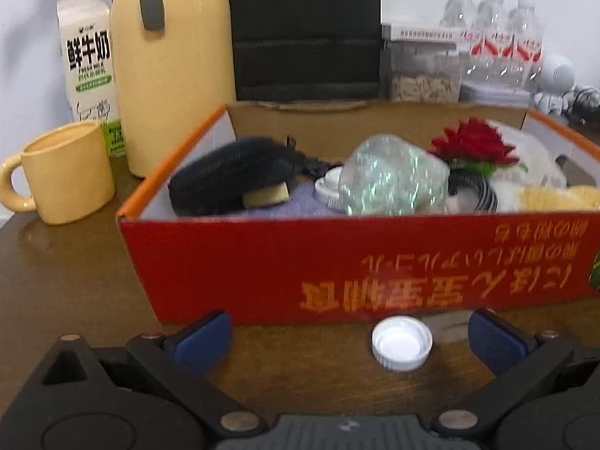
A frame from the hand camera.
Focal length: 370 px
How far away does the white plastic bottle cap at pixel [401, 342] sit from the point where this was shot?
17.5 centimeters
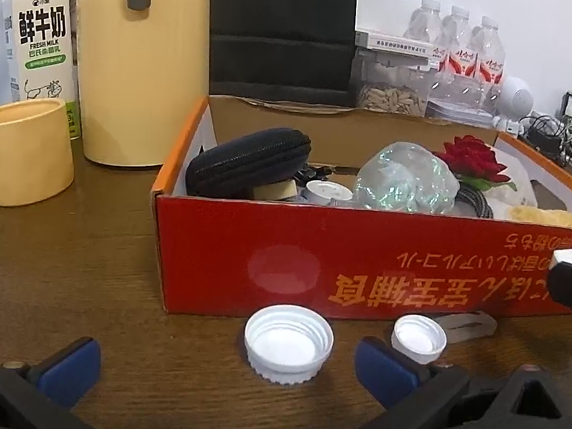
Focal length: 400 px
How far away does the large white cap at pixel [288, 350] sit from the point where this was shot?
17.4 centimeters
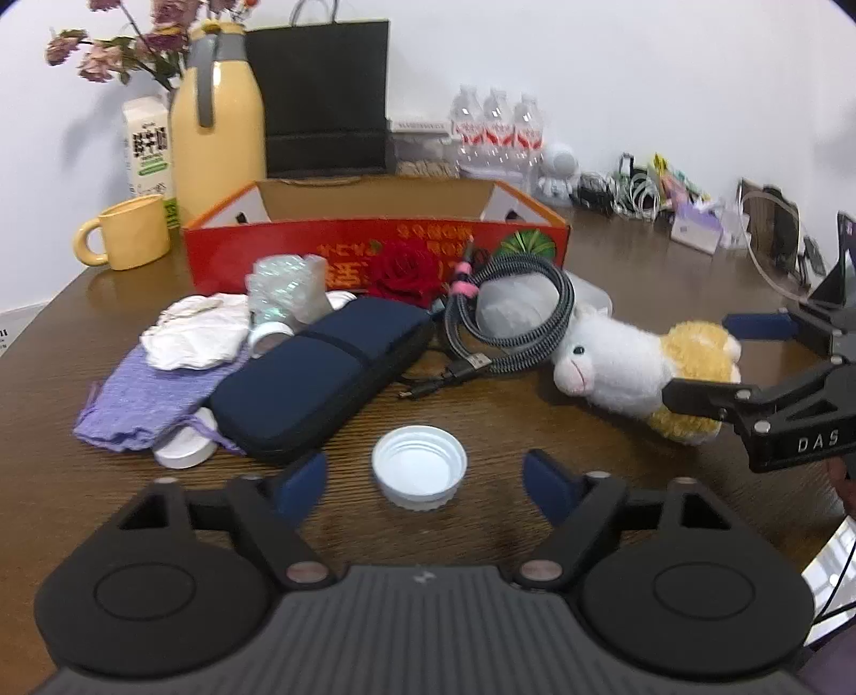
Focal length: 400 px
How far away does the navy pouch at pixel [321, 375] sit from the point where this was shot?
19.4 centimeters
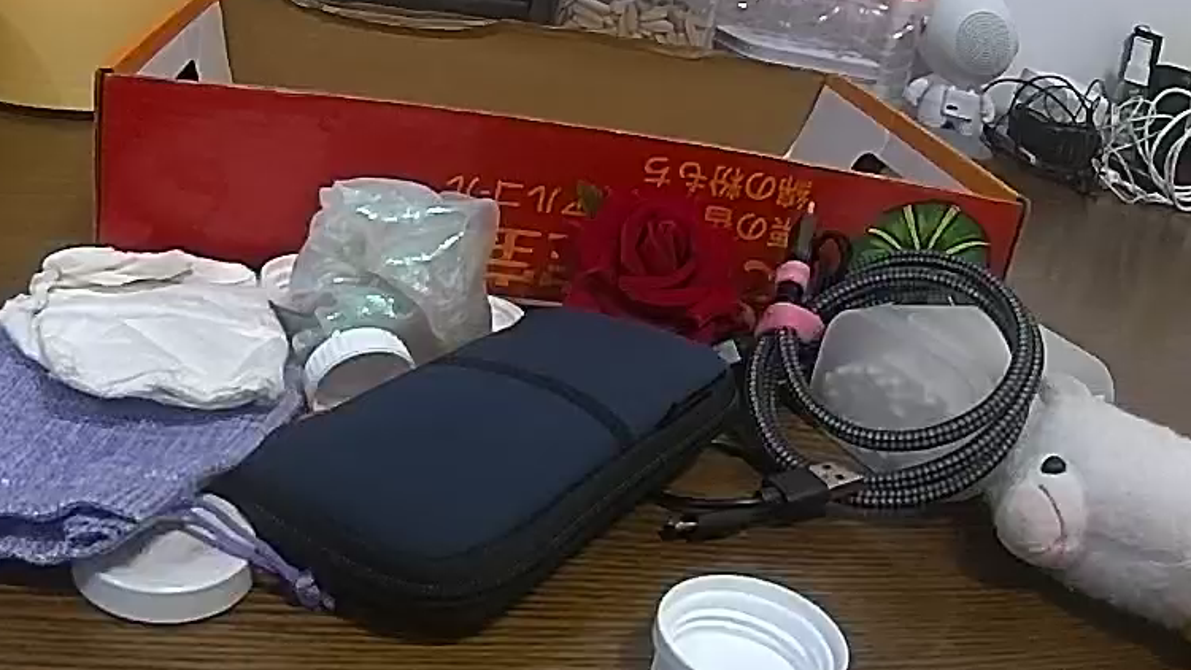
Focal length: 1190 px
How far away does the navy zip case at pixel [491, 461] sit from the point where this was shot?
25.9 centimeters
